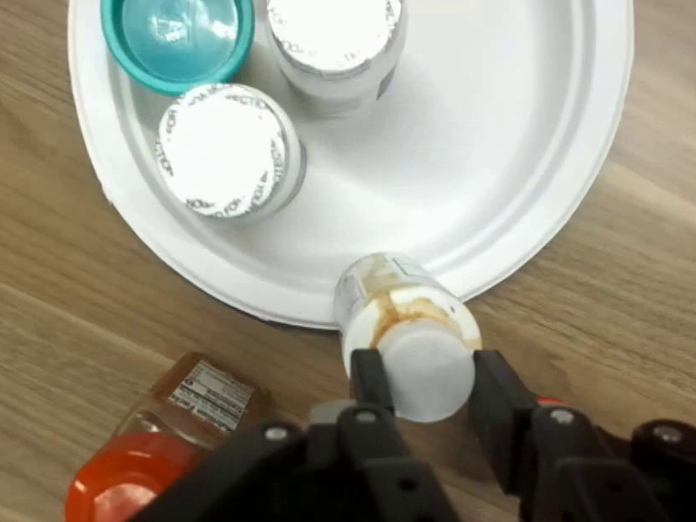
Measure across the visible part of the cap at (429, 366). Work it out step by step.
Real span ≈ 2.7 cm
Endpoints: (416, 320), (444, 418)
Apparent span = √((444 − 416)² + (418 − 320)²) = 102 px
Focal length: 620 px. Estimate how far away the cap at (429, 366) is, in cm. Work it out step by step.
Distance = focal length × real span / apparent span = 620 × 2.7 / 102 = 16.4 cm
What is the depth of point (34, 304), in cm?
28.4
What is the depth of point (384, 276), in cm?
20.4
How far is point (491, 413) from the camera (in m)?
0.151
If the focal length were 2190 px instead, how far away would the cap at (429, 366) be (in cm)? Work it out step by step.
Distance = focal length × real span / apparent span = 2190 × 2.7 / 102 = 58.0 cm
